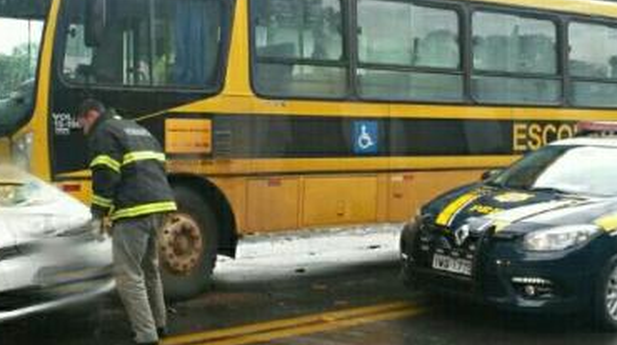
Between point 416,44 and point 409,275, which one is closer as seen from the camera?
point 409,275

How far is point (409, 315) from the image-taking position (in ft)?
28.5

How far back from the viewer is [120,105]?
354 inches

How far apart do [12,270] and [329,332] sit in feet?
8.15

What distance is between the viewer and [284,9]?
33.8 feet

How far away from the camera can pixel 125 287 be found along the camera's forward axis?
6901 millimetres

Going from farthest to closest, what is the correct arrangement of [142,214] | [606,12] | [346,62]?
[606,12], [346,62], [142,214]

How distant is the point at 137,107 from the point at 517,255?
140 inches

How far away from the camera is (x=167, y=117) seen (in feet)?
30.6

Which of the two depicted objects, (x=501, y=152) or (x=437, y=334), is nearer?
(x=437, y=334)

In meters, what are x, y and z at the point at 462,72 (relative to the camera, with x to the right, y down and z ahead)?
(1.79, -1.16, 12.09)

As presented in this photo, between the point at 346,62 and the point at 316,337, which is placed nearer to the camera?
the point at 316,337

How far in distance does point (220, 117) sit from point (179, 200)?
3.08 ft

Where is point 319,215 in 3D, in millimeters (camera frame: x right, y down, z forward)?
(108, 446, 10588)

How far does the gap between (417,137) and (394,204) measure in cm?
82

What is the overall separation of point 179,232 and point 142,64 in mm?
1564

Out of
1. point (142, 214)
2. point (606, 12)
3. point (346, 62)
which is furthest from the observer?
point (606, 12)

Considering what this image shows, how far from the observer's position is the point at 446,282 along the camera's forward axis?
8260 millimetres

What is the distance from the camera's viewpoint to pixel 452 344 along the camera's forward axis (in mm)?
7554

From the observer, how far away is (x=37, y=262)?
6.96 m

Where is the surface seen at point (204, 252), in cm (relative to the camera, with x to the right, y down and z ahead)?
(-97, 74, 950)

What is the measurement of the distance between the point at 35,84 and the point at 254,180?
2423mm

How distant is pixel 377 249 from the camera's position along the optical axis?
14.2 meters
